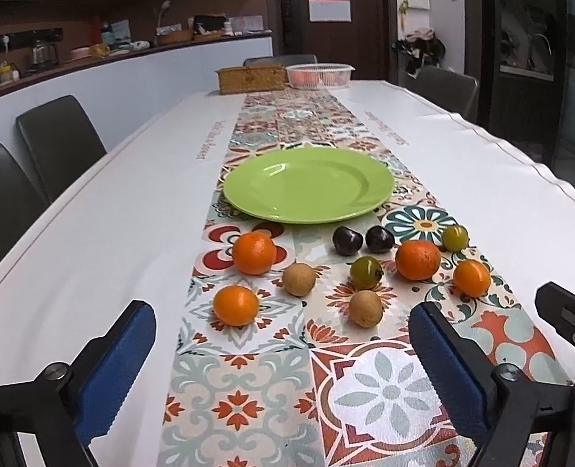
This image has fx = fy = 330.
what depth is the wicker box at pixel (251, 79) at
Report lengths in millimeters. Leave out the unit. 1132
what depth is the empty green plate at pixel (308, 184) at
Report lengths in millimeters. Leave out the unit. 438
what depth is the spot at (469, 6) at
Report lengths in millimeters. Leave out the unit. 1459
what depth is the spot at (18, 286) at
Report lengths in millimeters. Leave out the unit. 284
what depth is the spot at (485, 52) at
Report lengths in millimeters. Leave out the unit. 1602
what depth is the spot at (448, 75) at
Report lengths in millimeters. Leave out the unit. 847
